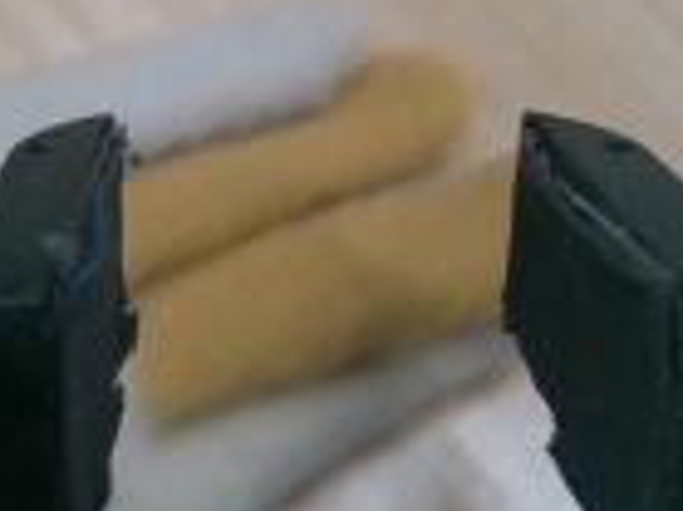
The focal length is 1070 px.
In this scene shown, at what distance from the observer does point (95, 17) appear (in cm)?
18.1

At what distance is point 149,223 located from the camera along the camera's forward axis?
0.516ft

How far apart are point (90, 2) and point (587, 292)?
12.2 centimetres

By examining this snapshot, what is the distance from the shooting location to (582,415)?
3.64 inches

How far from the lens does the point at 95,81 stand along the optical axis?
172 mm

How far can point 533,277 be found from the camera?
10.0 centimetres

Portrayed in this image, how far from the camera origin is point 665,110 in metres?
0.17

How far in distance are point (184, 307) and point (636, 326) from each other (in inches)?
3.20

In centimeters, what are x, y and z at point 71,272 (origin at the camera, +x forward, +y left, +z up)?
(7.7, 2.0, -0.1)

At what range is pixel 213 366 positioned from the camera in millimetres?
148

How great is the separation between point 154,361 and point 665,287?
0.278ft

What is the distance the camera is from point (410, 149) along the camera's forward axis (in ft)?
0.55

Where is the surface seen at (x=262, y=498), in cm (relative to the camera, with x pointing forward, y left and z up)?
(14.5, 1.1, -3.2)

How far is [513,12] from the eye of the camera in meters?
0.18

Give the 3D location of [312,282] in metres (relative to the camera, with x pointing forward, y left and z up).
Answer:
(0.152, 0.005, -0.004)
